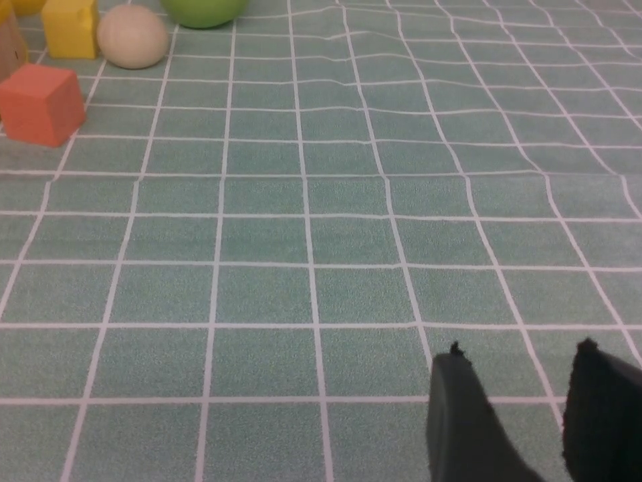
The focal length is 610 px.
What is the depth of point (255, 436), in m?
0.228
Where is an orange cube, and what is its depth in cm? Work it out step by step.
Location: (38, 96)
Endpoints: (30, 64), (50, 146)
Size in pixels = sqrt((50 - 30)^2 + (146 - 64)^2) = 84 px
True size: about 5.4 cm
Distance = focal length * true size / size in pixels = 610 * 5.4 / 84 = 39.2 cm
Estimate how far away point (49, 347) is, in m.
0.261
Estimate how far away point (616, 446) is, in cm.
9.3
